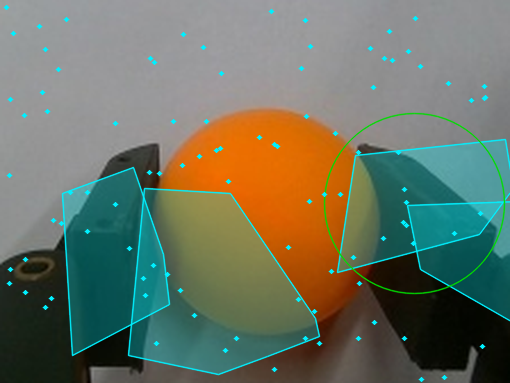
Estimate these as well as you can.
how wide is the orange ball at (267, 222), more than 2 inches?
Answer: No
